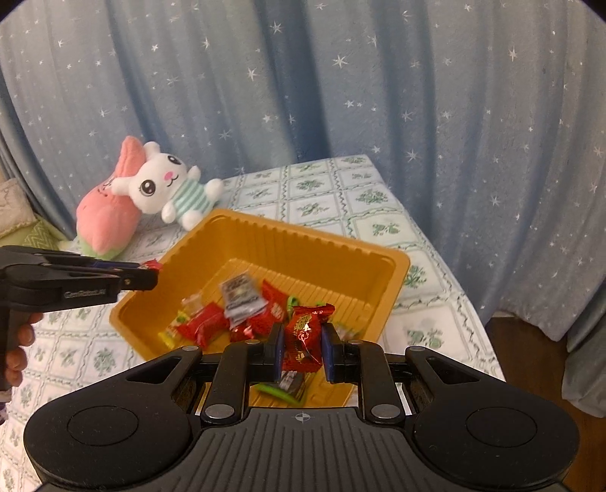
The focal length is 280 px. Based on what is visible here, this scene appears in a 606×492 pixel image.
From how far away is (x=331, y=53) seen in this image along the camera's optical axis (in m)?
0.477

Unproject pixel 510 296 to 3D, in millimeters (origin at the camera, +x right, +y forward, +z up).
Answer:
(847, 920, -139)

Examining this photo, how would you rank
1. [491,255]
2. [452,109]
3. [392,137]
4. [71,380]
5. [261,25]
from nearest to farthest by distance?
[71,380] < [261,25] < [452,109] < [392,137] < [491,255]

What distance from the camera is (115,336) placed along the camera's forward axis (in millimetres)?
330

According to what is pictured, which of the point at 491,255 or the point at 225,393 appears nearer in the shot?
the point at 225,393

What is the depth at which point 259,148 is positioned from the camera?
23.65 inches

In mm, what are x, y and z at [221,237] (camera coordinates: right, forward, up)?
(-111, 379, 34)

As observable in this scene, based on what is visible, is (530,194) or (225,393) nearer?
(225,393)

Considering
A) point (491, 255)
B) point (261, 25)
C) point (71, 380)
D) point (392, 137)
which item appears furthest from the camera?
point (491, 255)

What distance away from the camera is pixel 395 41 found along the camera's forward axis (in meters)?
0.439

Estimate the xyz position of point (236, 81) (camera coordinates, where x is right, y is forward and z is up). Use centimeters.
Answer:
(-13.5, 49.2, 37.5)

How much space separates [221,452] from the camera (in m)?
0.044

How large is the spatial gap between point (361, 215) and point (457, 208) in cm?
41.2

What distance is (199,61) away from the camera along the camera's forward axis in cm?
52.6

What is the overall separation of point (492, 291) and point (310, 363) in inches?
34.07

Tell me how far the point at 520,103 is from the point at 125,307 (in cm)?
77.5

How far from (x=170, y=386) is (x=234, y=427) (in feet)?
0.076

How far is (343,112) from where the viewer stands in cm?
57.0

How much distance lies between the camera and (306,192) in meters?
0.504

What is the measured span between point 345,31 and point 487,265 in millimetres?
721

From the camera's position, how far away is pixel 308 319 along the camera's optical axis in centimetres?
13.8

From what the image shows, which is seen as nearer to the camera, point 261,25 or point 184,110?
point 261,25

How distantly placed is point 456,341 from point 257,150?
555 mm
